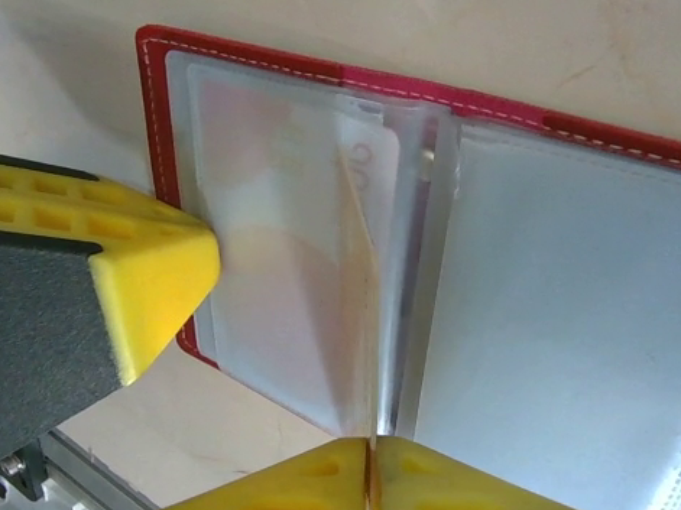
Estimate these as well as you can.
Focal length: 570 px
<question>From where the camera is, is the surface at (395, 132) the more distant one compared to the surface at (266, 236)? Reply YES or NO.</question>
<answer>NO</answer>
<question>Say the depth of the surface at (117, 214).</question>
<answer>approx. 138 mm</answer>
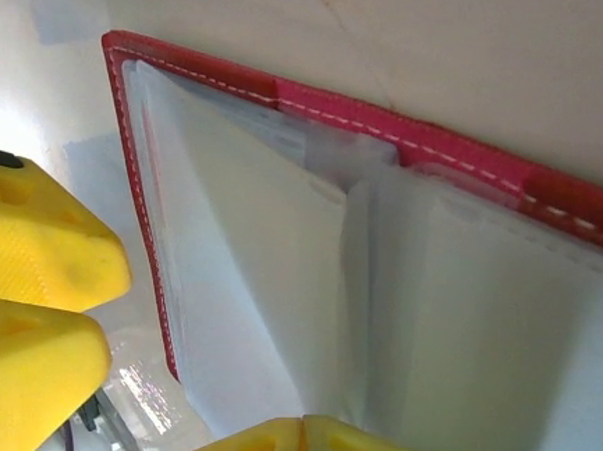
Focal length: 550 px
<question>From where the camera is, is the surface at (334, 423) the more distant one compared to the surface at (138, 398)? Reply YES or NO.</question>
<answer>NO</answer>
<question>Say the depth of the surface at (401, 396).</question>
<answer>approx. 83 mm</answer>
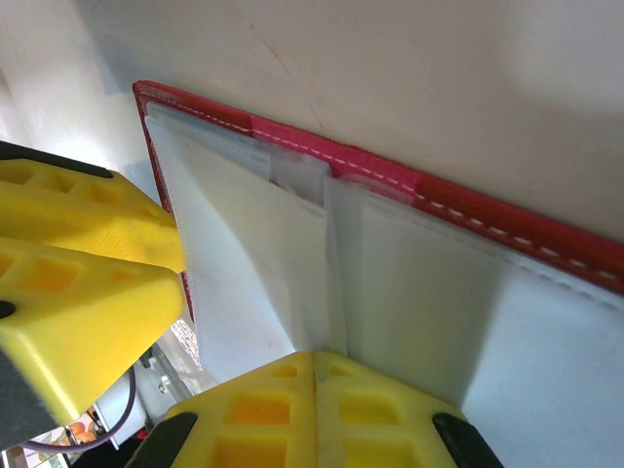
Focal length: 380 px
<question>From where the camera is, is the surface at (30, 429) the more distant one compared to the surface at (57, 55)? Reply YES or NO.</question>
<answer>NO</answer>
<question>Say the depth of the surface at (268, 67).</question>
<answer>approx. 75 mm</answer>
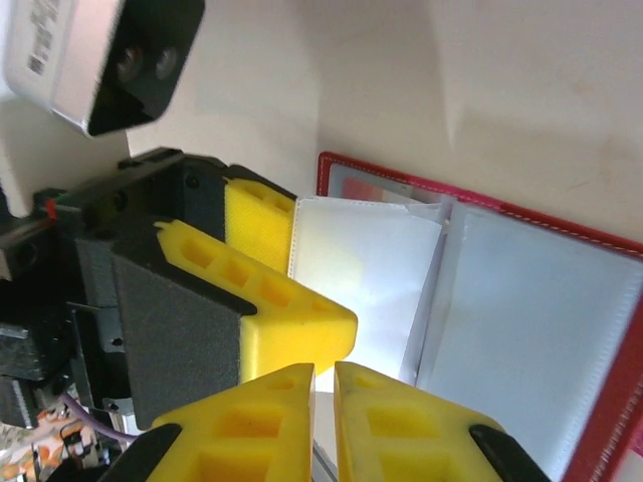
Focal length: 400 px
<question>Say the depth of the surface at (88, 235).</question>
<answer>approx. 103 mm</answer>
